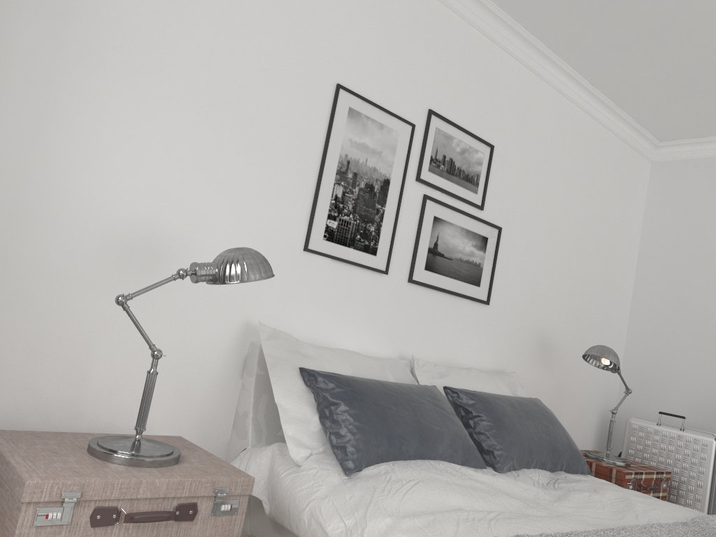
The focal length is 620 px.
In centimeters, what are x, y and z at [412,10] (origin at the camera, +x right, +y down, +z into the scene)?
(28, -135, 324)

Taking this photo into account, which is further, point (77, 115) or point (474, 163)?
point (474, 163)

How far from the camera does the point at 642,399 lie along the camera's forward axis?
482 centimetres

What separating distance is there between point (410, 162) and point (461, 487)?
171cm

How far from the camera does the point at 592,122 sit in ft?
14.8

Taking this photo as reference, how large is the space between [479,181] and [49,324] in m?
2.44

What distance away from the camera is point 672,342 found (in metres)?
4.74

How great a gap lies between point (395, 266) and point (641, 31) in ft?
6.48

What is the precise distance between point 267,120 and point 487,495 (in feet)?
5.76

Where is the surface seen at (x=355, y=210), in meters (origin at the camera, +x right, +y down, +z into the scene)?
(-0.01, -0.28, 3.04)

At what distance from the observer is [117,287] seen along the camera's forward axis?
2.29m

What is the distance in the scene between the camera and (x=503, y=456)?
9.11 ft

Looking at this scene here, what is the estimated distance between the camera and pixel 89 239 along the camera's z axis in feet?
7.29

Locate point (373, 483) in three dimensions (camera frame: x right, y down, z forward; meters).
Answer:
(0.05, 0.73, 2.12)

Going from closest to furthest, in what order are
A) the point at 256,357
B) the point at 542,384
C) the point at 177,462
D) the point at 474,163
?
the point at 177,462 → the point at 256,357 → the point at 474,163 → the point at 542,384

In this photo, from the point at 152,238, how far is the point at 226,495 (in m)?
1.04

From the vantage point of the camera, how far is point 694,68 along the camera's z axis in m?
3.83

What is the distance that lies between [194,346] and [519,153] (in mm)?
2432

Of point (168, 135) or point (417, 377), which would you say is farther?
point (417, 377)

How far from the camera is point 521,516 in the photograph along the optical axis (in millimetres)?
2055

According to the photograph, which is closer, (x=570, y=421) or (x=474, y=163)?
(x=474, y=163)

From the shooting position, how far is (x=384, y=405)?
2435 mm

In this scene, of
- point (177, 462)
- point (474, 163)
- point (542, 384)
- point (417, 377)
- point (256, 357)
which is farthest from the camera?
point (542, 384)
